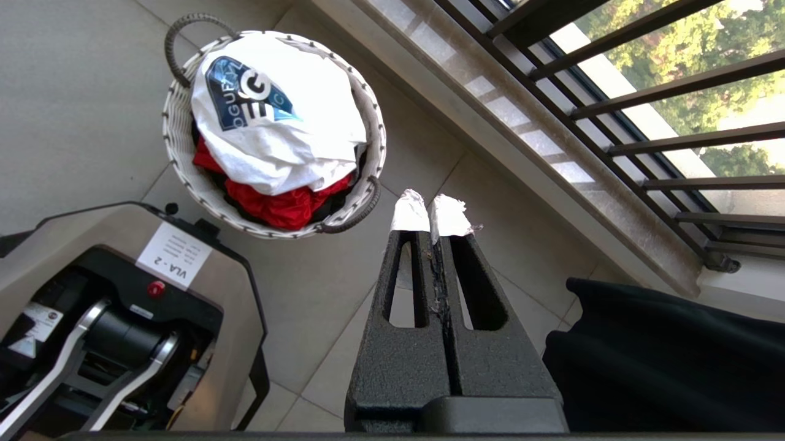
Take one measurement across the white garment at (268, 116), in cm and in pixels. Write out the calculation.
Actual size ≈ 28.6 cm
Edges: (204, 138), (350, 90)
Size in the image = √((350 − 204)² + (138 − 90)²) = 154 px
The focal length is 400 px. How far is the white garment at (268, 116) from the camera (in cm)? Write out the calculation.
Distance = focal length × actual size ÷ size in the image = 400 × 28.6 ÷ 154 = 74.3 cm
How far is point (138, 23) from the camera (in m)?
1.103
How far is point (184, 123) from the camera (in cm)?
77.7
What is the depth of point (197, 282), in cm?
85.3
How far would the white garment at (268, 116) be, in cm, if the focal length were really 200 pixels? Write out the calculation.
Distance = focal length × actual size ÷ size in the image = 200 × 28.6 ÷ 154 = 37.1 cm
